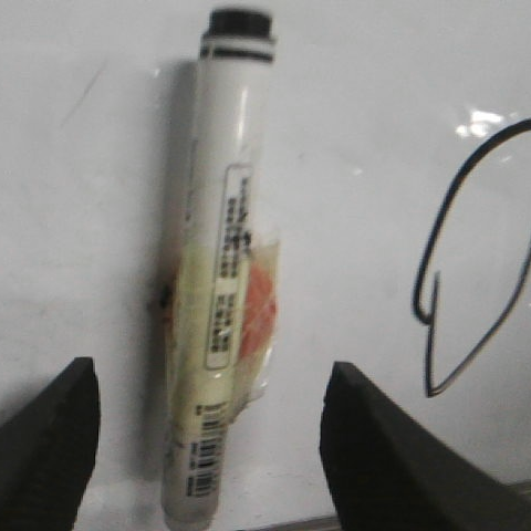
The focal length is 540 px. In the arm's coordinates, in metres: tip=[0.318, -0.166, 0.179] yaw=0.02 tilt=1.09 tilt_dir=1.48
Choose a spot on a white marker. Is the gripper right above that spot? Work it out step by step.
White marker: at (221, 288)
Where the gripper would land: (205, 412)
Gap right in the image ≈ -0.004 m
Gap up in the image ≈ 0.015 m
Image right, in the arm's axes = (cos(yaw), sin(yaw)) = (cos(0.02), sin(0.02)) = (1.000, 0.020)
Image up, in the arm's axes = (-sin(yaw), cos(yaw)) = (-0.020, 1.000)
Move = gap right * image right + gap up * image up = -0.004 * (1.000, 0.020) + 0.015 * (-0.020, 1.000) = (-0.004, 0.015) m
Goal = tip + move = (0.318, -0.166) + (-0.004, 0.015) = (0.314, -0.151) m
Length of the move = sqrt((-0.004)^2 + 0.015^2) = 0.016 m
Lined up (within 0.02 m)? 0.016 < 0.02, so yes
